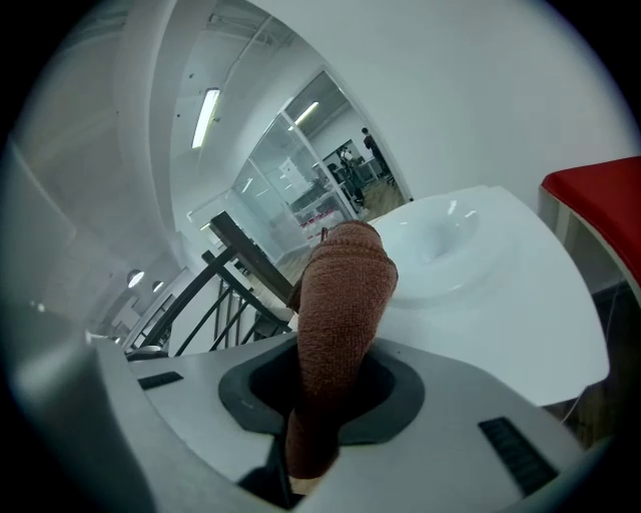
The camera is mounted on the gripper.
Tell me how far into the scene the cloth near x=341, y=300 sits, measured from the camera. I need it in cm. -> 6.8
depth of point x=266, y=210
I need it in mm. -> 3385
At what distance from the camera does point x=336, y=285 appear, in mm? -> 70
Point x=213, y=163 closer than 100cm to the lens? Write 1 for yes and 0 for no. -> 0
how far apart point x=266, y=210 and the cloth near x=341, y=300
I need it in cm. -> 375.4
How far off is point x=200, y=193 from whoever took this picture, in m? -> 2.729
